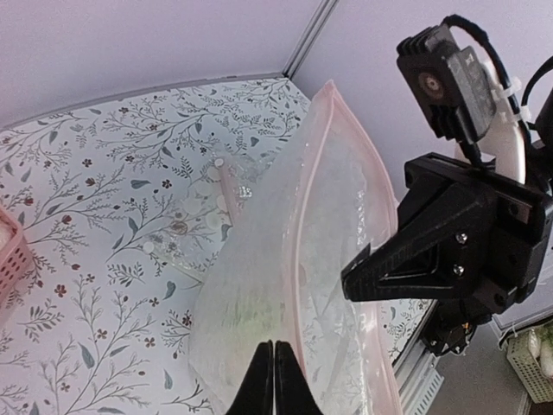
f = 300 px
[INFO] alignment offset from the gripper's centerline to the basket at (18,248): 0.301 metres left and 0.070 metres down
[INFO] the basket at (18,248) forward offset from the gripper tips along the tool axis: 0.143 metres
